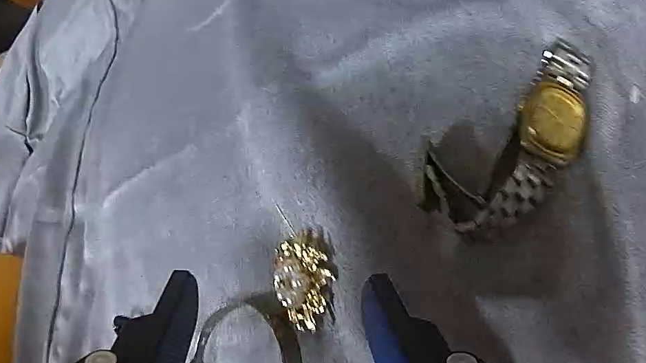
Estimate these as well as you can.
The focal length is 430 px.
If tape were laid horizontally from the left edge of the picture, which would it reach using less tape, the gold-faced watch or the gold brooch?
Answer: the gold brooch
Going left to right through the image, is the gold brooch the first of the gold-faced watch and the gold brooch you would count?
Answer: yes
